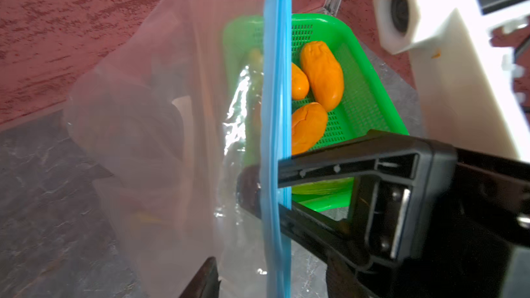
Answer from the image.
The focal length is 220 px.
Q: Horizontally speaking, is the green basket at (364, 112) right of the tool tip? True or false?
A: true
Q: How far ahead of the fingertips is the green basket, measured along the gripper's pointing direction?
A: about 328 mm
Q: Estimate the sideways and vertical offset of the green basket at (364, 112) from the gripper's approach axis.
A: right 173 mm, down 50 mm
